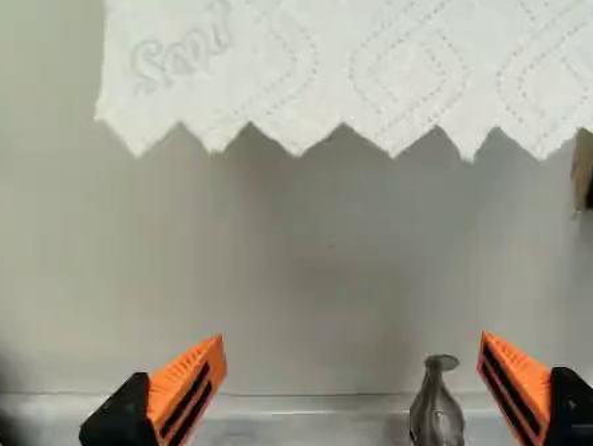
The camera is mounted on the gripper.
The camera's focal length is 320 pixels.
From where the picture was taken, the paper towel at 430,42 is about 8.8cm away.
The paper towel at 430,42 lies at a distance from the point at 259,210 of about 24.3cm.
The camera is separated from the point at 48,300 by 38.7cm.
A straight line from the point at 48,300 to the point at 131,28 would be 39.2cm long.
